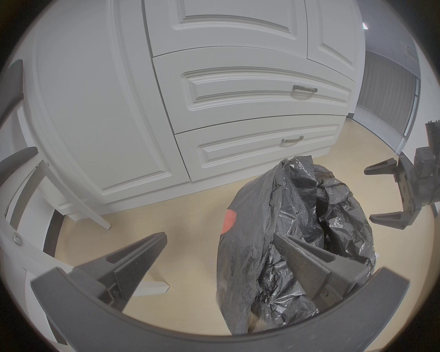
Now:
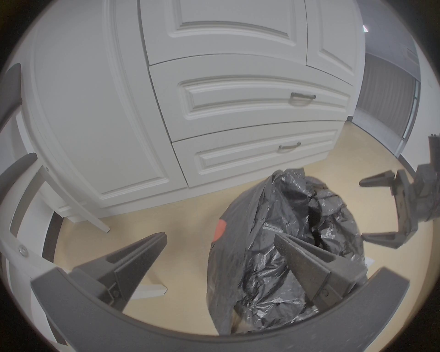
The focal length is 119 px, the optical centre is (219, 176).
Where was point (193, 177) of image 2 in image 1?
[195, 171]
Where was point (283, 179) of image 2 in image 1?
[292, 165]
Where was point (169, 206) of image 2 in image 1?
[171, 202]
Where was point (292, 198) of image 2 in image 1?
[301, 187]
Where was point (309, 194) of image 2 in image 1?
[317, 182]
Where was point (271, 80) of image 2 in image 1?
[273, 72]
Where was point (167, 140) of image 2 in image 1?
[170, 132]
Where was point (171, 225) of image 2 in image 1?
[173, 220]
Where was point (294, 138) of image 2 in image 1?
[297, 132]
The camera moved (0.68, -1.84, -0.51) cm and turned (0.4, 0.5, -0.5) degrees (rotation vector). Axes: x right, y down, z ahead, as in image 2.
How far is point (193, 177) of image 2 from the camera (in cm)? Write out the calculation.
Same point in image 1: (195, 171)
Lens distortion: small
Without the rotation = (195, 171) rotated by (-0.4, -0.5, 0.5) degrees = (194, 172)
Shift in y = 172 - 177 = -5 px, too small to triangulate
Estimated depth ~ 39.0 cm
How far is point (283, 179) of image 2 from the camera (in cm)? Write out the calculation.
Same point in image 1: (292, 165)
Lens distortion: too large to triangulate
Estimated depth ~ 15.3 cm
